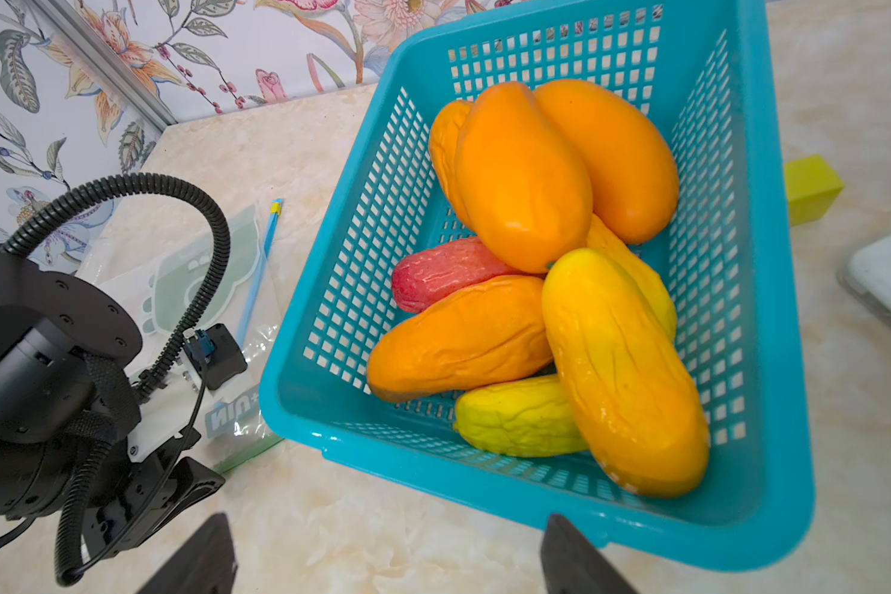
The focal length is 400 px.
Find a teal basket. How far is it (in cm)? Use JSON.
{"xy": [664, 34], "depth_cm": 29.7}
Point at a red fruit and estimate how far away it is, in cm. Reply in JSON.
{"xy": [456, 264], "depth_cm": 30.4}
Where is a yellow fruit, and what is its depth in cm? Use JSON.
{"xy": [632, 394], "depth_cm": 18.4}
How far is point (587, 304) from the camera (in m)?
0.205
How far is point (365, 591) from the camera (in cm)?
27.8
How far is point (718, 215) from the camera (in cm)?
22.1
